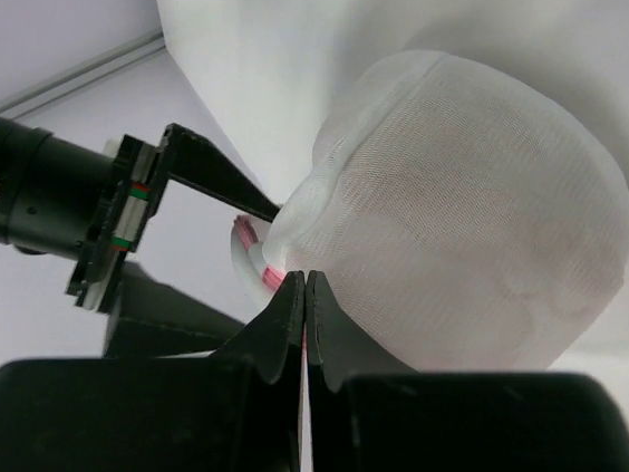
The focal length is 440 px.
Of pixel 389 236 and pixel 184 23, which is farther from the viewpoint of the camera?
pixel 184 23

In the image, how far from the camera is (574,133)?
172 mm

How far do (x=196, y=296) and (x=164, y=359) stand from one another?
2.279 ft

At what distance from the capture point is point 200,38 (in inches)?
22.16

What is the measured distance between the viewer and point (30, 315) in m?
0.64

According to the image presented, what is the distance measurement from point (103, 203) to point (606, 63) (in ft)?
0.70

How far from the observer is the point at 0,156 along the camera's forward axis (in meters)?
0.18

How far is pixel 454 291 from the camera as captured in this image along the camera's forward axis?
16.8 cm

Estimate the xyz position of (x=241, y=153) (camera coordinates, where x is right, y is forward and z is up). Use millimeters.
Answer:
(-123, 724, 138)

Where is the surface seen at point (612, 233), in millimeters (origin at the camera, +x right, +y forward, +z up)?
(115, 169, 1)

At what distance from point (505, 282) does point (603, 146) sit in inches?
3.13

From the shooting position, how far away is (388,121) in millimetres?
170

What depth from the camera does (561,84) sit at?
18.9cm

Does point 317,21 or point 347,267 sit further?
point 317,21

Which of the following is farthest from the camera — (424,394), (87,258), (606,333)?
(606,333)

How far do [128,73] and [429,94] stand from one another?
723mm

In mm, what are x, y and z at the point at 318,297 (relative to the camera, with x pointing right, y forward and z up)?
(1, 114, -16)

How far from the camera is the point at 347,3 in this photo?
0.28 meters

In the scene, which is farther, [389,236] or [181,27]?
[181,27]

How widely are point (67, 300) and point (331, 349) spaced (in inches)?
27.26

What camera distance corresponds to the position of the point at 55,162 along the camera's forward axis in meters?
0.19

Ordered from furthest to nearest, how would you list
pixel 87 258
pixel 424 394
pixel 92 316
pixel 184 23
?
pixel 92 316 → pixel 184 23 → pixel 87 258 → pixel 424 394

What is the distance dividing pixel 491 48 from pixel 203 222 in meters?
0.59
